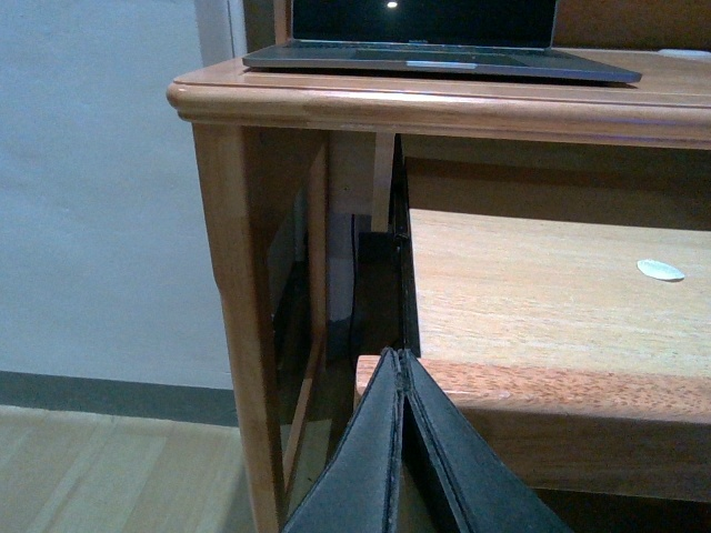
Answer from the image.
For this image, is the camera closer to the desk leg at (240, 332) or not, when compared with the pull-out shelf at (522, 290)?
nope
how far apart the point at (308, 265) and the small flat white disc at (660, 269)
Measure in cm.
around 78.7 cm
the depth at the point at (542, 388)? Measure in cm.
around 15.5 cm
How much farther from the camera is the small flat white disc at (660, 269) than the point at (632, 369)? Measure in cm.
around 7.5 cm
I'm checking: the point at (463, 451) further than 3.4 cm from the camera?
yep
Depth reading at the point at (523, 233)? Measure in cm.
around 29.8 cm
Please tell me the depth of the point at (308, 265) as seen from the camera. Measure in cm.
around 99.7 cm
